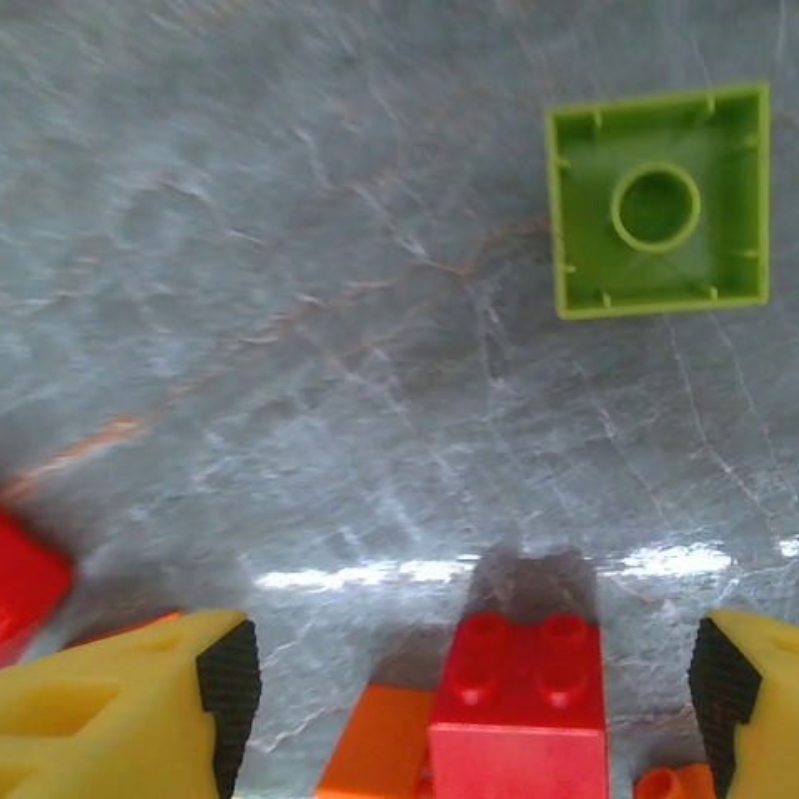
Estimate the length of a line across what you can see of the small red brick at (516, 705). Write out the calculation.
Actual span ≈ 3.1 cm
Endpoints: (435, 705), (605, 705)
Span in pixels = 605 − 435 = 170 px
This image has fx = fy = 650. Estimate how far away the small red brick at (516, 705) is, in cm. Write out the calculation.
Distance = focal length × actual span ÷ span in pixels = 650 × 3.1 ÷ 170 = 11.9 cm
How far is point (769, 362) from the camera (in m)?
0.122
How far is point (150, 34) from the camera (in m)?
0.126
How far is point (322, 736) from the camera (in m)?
0.158
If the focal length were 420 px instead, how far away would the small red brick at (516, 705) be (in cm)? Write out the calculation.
Distance = focal length × actual span ÷ span in pixels = 420 × 3.1 ÷ 170 = 7.7 cm
